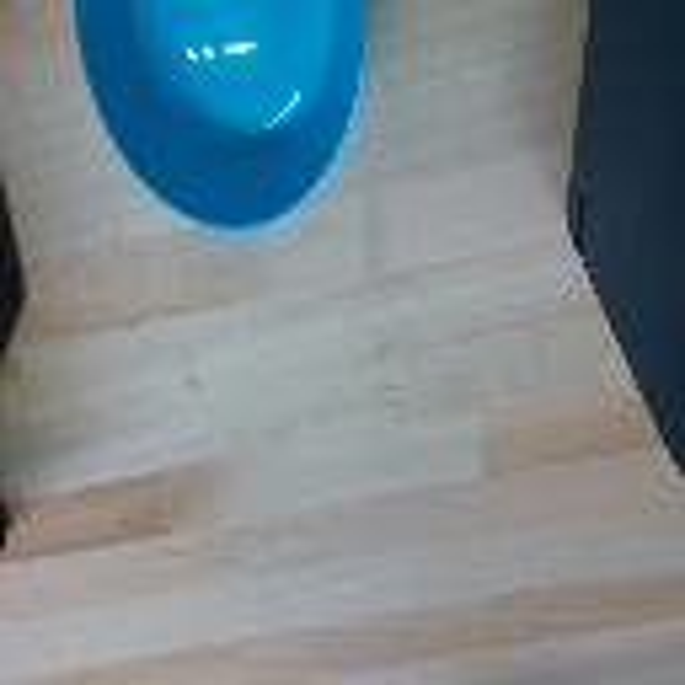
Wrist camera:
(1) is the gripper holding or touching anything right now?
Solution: No, nothing appears to be held or touched by the gripper.
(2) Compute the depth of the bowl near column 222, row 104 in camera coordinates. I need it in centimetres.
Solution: 32.8 centimetres
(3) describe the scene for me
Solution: A glossy blue bowl or dish sits on a light wood-plank surface, cut off by the top of the frame. A large dark navy shape fills the right edge, and a smaller black shape pokes in at the left. Most of the wood surface in between is clear.
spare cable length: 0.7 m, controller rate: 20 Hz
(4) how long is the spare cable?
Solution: 0.7 m
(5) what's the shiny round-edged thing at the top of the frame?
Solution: A blue bowl or dish
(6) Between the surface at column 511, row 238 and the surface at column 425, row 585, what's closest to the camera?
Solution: the surface at column 511, row 238
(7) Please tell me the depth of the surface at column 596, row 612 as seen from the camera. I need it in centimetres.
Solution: 44.0 centimetres
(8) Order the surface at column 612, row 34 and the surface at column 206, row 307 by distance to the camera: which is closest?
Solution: the surface at column 612, row 34
